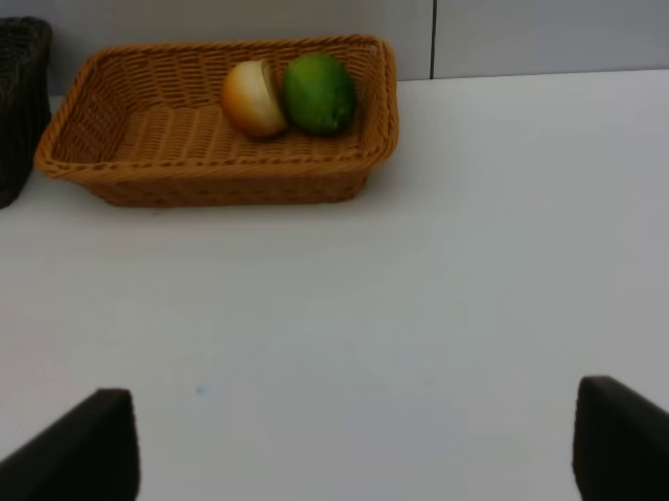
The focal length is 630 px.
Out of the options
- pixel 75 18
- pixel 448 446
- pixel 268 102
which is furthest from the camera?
pixel 75 18

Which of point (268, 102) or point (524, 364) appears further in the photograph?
point (268, 102)

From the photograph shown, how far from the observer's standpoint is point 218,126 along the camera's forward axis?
23.94 inches

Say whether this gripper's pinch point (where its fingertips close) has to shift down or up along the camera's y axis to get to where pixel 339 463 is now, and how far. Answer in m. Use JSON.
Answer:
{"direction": "down", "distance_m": 0.096}

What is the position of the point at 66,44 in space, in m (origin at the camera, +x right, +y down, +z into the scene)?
(-0.268, -0.210, 0.637)

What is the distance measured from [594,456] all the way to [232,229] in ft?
1.432

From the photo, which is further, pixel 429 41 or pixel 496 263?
pixel 429 41

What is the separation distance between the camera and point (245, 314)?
467 millimetres

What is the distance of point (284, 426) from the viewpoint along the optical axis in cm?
40.2

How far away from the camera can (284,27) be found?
0.620 meters

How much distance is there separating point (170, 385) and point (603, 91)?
0.486m

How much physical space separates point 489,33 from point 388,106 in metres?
0.176

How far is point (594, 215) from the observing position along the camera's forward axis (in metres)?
0.506

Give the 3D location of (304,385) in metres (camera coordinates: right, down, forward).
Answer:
(-0.020, 0.088, 0.422)

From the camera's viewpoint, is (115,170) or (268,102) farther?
(268,102)

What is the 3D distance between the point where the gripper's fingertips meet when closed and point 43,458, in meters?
0.054

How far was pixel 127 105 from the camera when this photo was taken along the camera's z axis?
0.624m

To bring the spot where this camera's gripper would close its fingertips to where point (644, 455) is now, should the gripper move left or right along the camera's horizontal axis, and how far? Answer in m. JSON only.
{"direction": "right", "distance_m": 0.044}

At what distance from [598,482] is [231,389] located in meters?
0.332

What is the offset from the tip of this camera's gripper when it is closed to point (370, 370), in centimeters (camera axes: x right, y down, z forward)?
(2.0, 4.8, 30.6)

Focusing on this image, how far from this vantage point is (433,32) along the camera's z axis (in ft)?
2.036

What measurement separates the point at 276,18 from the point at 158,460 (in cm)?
42.2

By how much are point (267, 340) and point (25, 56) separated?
0.334 metres

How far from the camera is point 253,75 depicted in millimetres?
551

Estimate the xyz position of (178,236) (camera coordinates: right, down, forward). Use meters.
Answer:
(-0.131, -0.015, 0.531)

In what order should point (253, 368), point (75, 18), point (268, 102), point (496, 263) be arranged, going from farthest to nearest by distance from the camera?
point (75, 18) → point (268, 102) → point (496, 263) → point (253, 368)

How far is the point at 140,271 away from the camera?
50.6 centimetres
